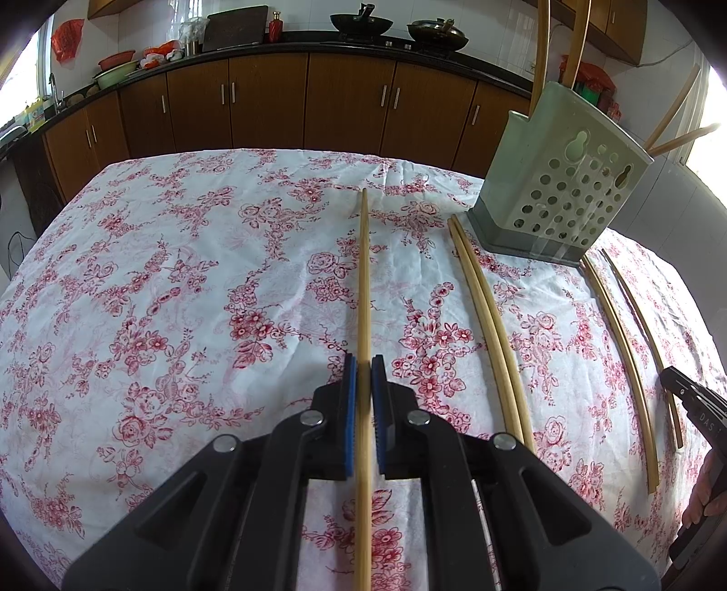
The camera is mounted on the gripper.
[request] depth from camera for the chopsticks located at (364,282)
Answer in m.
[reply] about 0.163 metres
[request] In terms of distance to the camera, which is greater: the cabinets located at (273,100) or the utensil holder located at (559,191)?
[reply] the cabinets
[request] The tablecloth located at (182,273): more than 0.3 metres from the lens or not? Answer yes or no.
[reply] no
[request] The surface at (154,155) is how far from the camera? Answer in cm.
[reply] about 112.7 centimetres
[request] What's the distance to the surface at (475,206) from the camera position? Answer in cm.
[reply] about 22.7 centimetres
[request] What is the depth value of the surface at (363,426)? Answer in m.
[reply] about 0.111 metres
